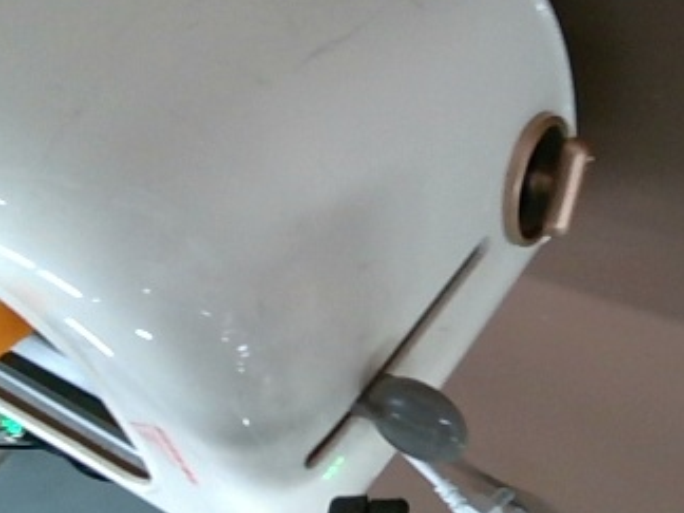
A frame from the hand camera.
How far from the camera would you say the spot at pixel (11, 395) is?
0.284m
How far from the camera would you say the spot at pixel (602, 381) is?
0.356m
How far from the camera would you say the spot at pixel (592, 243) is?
0.303m
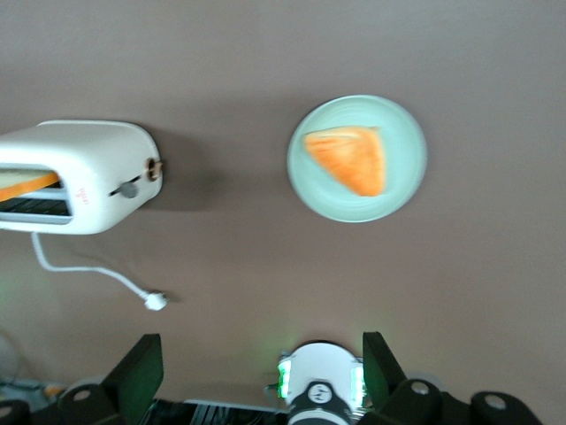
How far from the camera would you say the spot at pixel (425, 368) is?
0.708m
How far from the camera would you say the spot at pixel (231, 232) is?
0.630m
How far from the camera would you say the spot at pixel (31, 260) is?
0.735m
